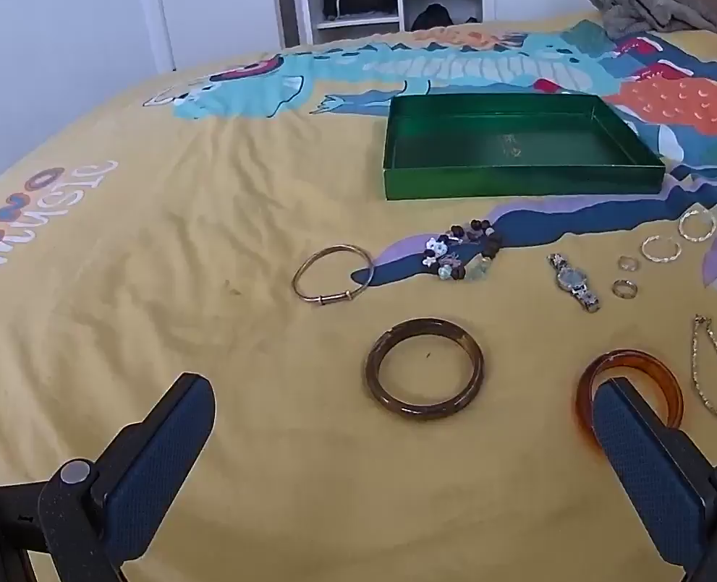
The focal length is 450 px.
### Are the camera and the yellow dinosaur-print bedspread @ (176, 332) separated by more than 54 centimeters?
[A] Yes
[B] No
B

### How far apart are the yellow dinosaur-print bedspread @ (176, 332) and the spot at pixel (470, 184) in real space, point to point?
[A] 52.9 centimeters
[B] 29.7 centimeters
[C] 167.3 centimeters
[D] 94.0 centimeters
B

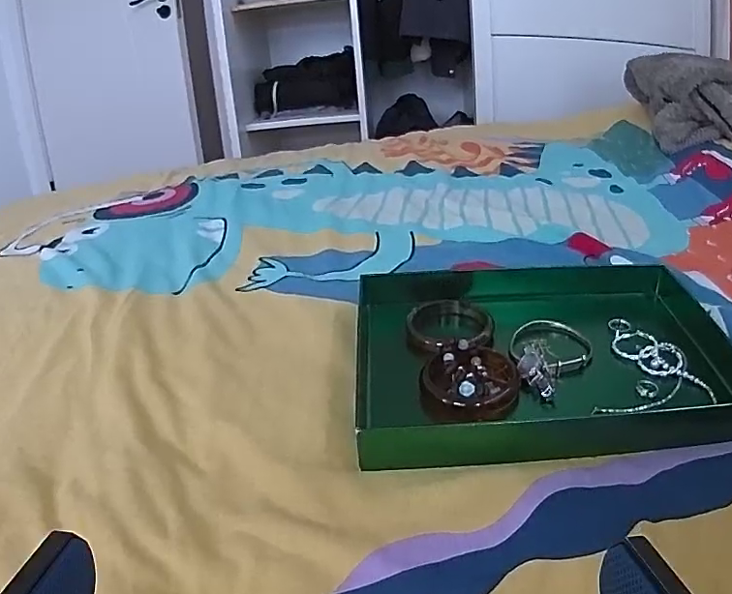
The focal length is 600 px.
### Are the camera and the bedspread @ (141, 438) separated by more than 90 centimeters?
[A] No
[B] Yes
A

### How far apart are the spot at pixel (126, 241) and the spot at pixel (19, 537) in real space, point to point?
[A] 115.0 centimeters
[B] 239.4 centimeters
[C] 55.2 centimeters
C

